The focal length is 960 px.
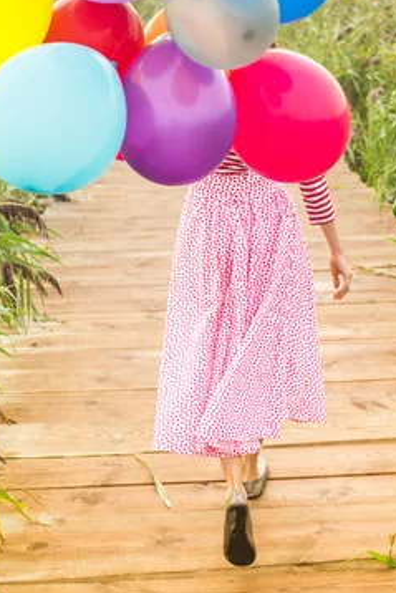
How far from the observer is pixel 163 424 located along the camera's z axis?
2.22 meters

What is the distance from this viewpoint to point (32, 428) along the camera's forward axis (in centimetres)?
288

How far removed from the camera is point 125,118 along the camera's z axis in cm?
159

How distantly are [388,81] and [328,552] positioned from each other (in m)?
4.15

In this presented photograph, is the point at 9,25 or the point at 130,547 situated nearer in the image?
the point at 9,25

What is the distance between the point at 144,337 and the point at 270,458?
103 centimetres

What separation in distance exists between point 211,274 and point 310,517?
672 millimetres

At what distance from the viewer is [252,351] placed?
7.14 feet

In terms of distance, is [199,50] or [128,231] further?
[128,231]

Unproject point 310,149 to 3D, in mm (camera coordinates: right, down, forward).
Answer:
(206, -268, 1729)

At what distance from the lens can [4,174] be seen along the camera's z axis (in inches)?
61.8

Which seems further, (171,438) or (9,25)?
(171,438)

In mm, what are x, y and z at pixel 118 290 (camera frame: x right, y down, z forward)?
(-338, -26, 4092)

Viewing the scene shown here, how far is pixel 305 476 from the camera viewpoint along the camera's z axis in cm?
258

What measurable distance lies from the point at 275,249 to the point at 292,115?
538mm

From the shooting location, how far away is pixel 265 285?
221 cm

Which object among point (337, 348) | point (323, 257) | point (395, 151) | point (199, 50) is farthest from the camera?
point (395, 151)

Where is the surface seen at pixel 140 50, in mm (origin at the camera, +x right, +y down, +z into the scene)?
(-108, -455, 1748)

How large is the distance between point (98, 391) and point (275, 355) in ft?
3.45

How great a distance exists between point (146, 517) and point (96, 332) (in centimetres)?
133

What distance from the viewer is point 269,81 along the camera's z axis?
5.61 ft

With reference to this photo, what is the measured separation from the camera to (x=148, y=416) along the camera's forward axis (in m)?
2.97

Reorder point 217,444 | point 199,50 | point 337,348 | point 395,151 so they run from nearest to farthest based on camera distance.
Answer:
point 199,50 → point 217,444 → point 337,348 → point 395,151
